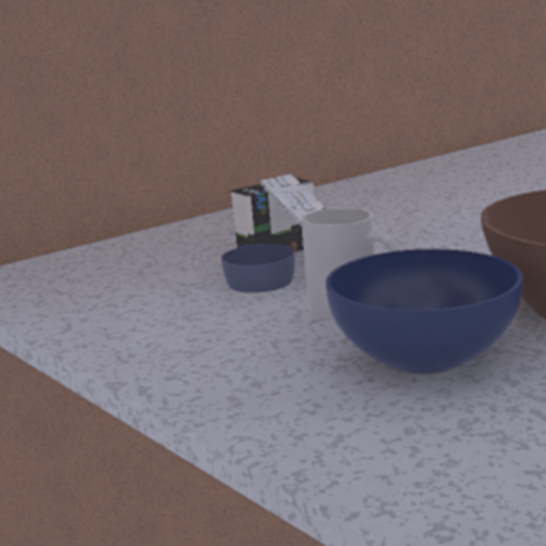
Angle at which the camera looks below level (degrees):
18
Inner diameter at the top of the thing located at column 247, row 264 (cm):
8.2
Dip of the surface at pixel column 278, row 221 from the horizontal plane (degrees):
90
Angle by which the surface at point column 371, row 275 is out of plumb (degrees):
10
